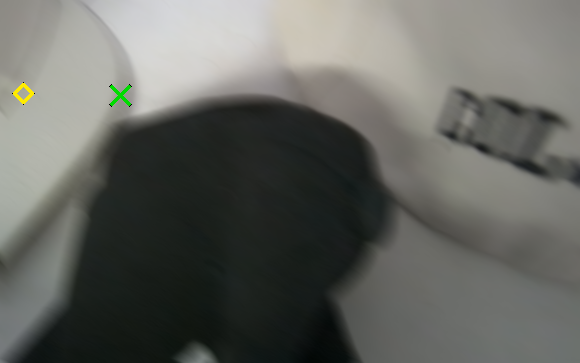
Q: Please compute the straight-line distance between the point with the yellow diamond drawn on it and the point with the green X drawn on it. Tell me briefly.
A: It comes to 7.2 cm.
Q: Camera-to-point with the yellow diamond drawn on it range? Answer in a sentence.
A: The camera is 19.4 cm from the point with the yellow diamond drawn on it.
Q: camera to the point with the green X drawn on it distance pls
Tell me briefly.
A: The depth is 18.2 cm.
